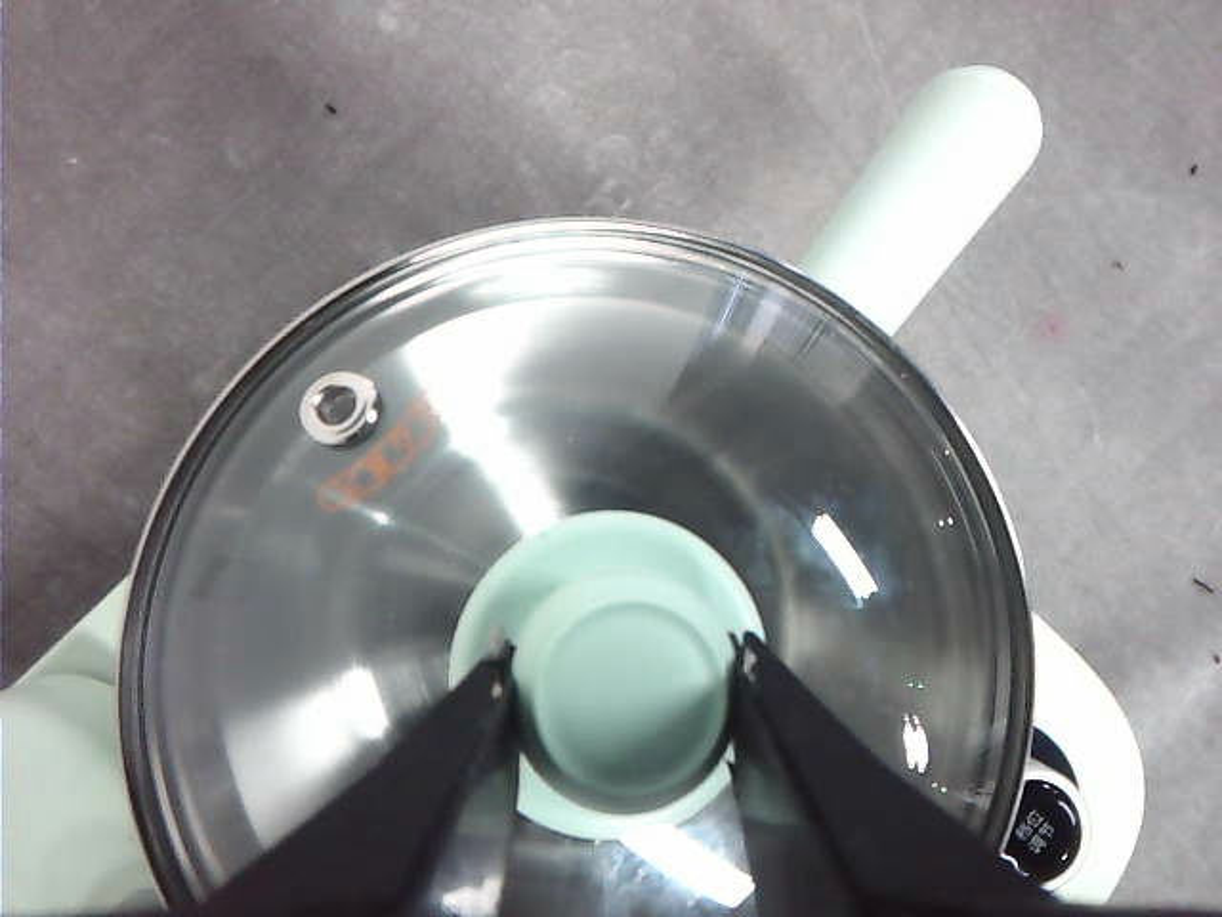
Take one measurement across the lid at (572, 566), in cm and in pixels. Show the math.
Physical size ≈ 15.3 cm
Edges: (138, 566), (1018, 566)
Size in the image = 1018 - 138 = 880 px
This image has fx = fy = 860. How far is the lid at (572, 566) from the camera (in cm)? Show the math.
Depth = focal length × physical size / size in the image = 860 × 15.3 / 880 = 15.0 cm
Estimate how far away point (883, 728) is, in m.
0.163
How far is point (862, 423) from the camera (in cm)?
16.0
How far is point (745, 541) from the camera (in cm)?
16.0
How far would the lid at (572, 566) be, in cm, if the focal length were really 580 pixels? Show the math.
Depth = focal length × physical size / size in the image = 580 × 15.3 / 880 = 10.1 cm
